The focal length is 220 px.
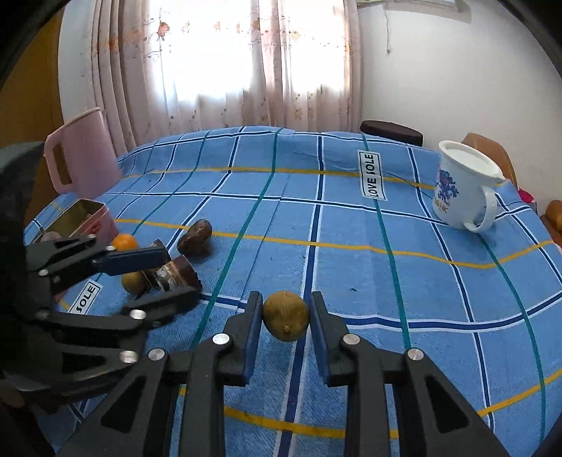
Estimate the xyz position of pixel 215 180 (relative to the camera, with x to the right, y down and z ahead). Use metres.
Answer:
(-0.110, -0.100, 0.331)

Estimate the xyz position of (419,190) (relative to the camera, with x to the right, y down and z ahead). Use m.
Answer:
(0.211, -0.080, 0.279)

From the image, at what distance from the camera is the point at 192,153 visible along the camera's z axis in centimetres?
37.8

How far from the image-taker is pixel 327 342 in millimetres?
78

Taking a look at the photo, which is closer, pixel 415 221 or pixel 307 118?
pixel 415 221

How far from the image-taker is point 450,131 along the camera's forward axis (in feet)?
4.680

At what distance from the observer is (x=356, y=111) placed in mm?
1889

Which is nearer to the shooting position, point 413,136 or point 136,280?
point 136,280

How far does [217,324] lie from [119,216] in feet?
0.892

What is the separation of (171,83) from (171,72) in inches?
2.46

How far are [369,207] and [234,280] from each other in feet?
0.610

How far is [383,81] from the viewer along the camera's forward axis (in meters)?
1.630

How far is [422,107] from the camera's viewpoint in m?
1.520

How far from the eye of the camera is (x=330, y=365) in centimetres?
6.8

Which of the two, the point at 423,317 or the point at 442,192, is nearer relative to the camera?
the point at 423,317

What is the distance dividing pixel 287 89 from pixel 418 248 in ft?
5.106

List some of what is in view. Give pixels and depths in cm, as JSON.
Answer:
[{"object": "brown fruit", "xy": [285, 321], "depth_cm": 10.6}]

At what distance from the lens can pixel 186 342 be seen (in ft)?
0.444
